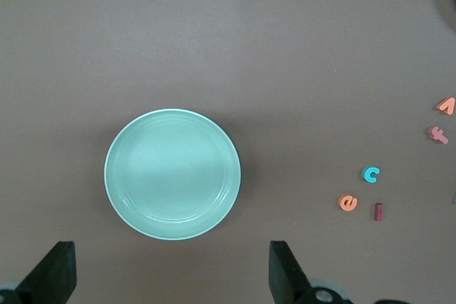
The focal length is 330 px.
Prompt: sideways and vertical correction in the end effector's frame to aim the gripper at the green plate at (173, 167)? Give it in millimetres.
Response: Left 22 millimetres; down 33 millimetres.

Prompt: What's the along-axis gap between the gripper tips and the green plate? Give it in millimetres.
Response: ~335 millimetres.

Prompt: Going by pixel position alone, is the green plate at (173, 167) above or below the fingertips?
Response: Above.

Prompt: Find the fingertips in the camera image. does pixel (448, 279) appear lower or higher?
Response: Lower.

